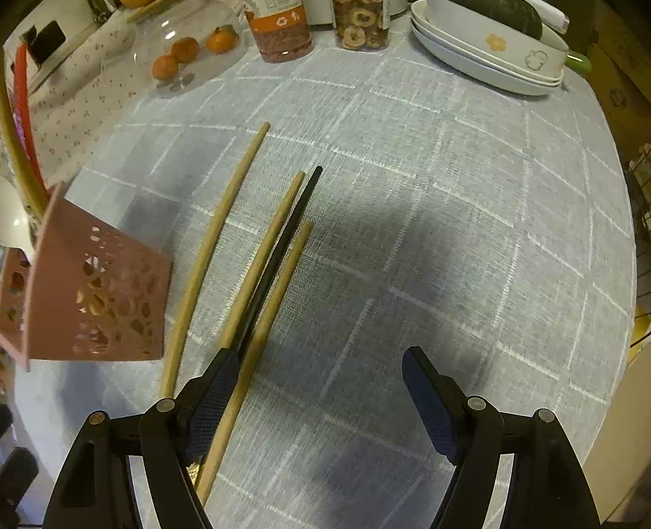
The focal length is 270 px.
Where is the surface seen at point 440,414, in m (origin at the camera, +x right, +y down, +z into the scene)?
(0.038, 0.048, 0.071)

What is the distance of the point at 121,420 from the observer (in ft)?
0.18

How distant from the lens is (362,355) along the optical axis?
0.12 meters

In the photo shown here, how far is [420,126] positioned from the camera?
162 millimetres

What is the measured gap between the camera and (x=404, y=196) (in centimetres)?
14.8

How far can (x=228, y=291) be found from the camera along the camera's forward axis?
14.4cm

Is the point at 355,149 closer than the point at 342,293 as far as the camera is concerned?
No

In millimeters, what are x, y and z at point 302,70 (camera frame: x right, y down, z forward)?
(-21, -182, 199)

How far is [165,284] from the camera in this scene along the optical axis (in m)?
0.15

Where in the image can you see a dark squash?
[494, 4]

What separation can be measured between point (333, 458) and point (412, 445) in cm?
4.2

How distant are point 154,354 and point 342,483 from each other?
132mm

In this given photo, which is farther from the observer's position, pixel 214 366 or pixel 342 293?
pixel 342 293

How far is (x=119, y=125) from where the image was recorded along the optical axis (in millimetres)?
232

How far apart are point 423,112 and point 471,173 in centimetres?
6.2

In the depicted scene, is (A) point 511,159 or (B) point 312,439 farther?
(A) point 511,159

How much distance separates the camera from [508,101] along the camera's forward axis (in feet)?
0.54

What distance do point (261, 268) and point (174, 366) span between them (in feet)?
0.27
